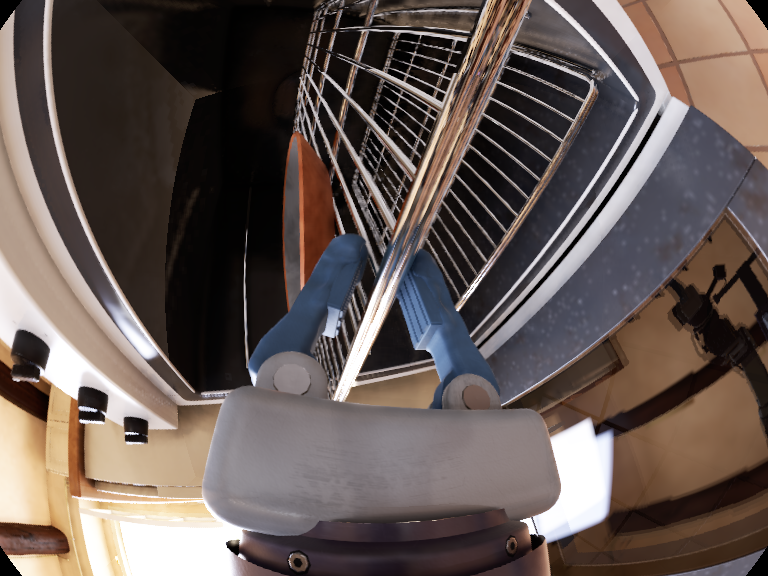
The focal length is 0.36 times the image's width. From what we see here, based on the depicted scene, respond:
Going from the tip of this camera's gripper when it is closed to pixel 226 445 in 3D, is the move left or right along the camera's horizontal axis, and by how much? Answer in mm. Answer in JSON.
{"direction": "left", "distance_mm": 24}

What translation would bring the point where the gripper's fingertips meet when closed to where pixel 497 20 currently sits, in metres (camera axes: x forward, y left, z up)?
(-0.083, -0.028, 0.051)

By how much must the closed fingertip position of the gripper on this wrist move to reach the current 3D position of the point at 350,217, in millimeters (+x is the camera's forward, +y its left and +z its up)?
(515, 77, 154)

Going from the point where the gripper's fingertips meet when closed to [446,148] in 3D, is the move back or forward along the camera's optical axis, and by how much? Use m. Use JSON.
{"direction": "back", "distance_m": 0.054}

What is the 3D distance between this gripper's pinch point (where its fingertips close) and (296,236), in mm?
179

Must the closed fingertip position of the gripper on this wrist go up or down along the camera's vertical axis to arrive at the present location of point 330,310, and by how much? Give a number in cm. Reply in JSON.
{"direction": "down", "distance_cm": 1.9}

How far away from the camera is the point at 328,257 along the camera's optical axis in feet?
0.335

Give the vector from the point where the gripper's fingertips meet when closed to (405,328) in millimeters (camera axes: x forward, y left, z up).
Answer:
(351, -38, -81)

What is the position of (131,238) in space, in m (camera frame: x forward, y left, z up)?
(0.159, 0.206, 0.040)

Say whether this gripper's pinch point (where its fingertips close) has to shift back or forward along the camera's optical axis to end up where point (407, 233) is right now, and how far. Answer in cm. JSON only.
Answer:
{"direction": "back", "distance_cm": 3.3}

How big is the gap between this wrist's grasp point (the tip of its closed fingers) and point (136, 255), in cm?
21.4

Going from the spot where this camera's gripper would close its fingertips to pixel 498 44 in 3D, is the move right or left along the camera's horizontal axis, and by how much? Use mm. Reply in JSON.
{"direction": "right", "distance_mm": 29}

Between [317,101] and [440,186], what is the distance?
0.813 ft

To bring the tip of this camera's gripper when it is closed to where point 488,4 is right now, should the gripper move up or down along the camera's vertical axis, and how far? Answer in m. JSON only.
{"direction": "up", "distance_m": 0.053}

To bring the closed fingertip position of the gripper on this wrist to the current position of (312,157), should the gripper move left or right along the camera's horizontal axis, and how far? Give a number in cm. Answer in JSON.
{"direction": "left", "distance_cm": 4.2}

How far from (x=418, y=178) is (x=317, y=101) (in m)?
0.247

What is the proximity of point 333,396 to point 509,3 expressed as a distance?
0.806 ft

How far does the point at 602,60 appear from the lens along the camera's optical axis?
0.110m

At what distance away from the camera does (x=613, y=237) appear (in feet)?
0.679

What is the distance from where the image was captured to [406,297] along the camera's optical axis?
11.0 centimetres
